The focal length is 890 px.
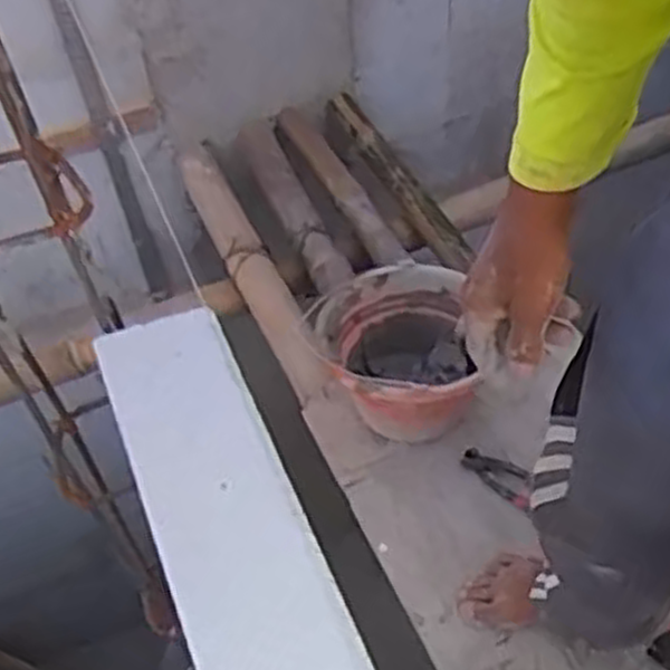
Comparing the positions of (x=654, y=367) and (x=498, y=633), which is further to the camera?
(x=498, y=633)

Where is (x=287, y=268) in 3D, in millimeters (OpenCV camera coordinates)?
(-81, -115, 1556)

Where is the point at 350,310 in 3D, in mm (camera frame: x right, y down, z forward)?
(21, -33, 1247)

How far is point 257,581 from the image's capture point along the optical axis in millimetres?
439

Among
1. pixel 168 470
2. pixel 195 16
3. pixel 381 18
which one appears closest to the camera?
pixel 168 470

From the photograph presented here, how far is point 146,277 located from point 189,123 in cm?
35.2

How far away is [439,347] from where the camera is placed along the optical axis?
1.309m

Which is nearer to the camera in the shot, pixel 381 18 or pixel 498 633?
pixel 498 633

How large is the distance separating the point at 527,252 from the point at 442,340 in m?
0.749

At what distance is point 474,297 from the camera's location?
584 mm

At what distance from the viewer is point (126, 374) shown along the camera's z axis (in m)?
0.524

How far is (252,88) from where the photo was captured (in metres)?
1.713

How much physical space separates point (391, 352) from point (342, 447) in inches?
6.23

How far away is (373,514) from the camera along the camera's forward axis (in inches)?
47.37

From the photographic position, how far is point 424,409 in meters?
1.178

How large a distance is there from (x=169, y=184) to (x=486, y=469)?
1.032 meters

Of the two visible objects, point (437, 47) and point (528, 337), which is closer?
point (528, 337)

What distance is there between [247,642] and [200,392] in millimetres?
151

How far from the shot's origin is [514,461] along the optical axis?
121.7cm

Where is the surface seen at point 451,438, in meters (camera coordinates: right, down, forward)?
(0.165, 0.146, 1.254)

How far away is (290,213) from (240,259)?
145mm

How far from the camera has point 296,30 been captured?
1675mm

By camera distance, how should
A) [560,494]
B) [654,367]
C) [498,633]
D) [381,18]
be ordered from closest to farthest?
[654,367], [560,494], [498,633], [381,18]
